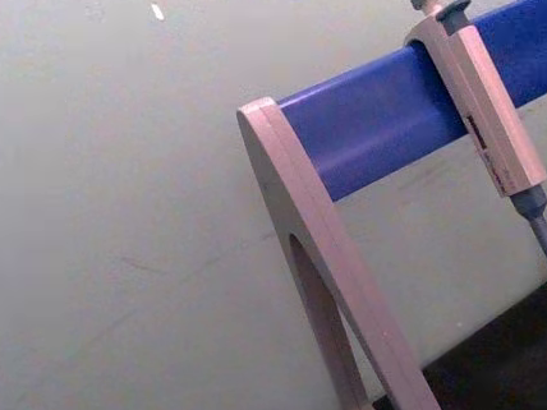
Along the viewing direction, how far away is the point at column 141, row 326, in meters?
0.38
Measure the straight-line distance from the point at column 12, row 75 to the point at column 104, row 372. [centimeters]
21
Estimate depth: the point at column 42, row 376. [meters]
0.36
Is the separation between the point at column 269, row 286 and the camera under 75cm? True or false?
True.
